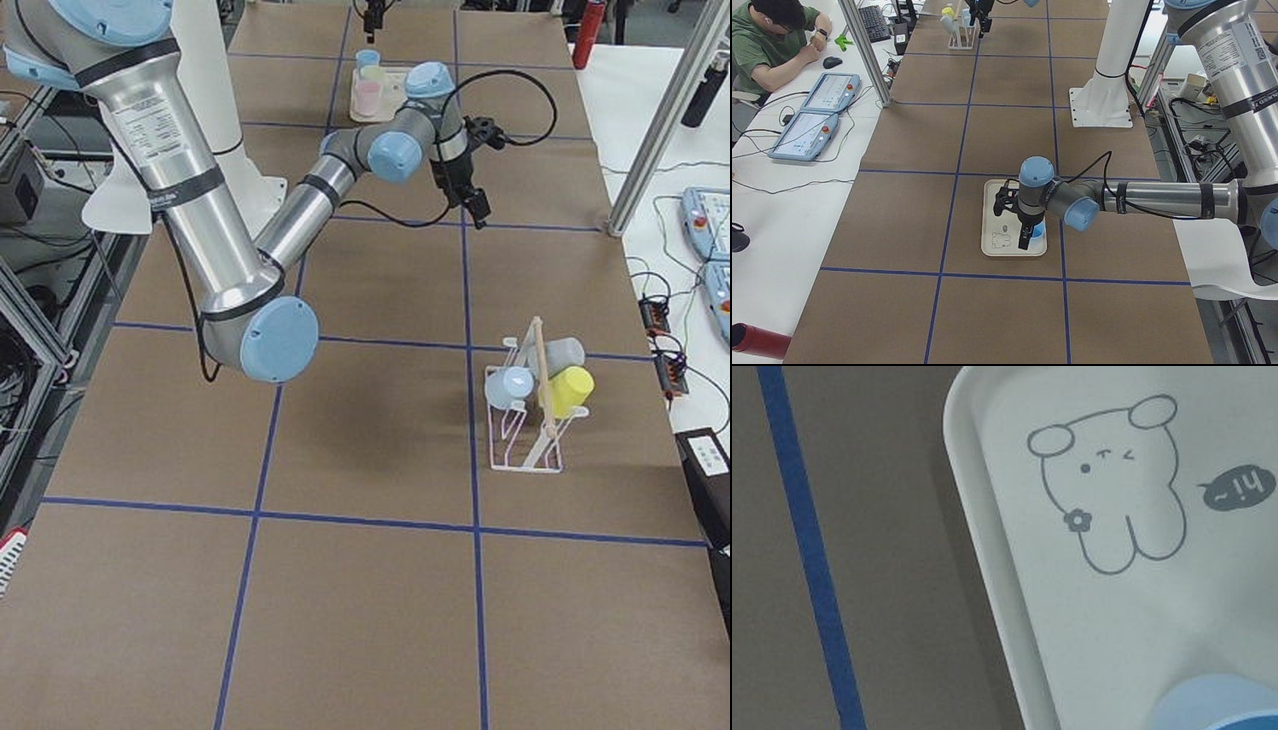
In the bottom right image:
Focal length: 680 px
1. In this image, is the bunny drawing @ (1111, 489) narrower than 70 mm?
yes
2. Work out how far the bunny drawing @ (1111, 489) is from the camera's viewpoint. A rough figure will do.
It's roughly 27 cm from the lens.
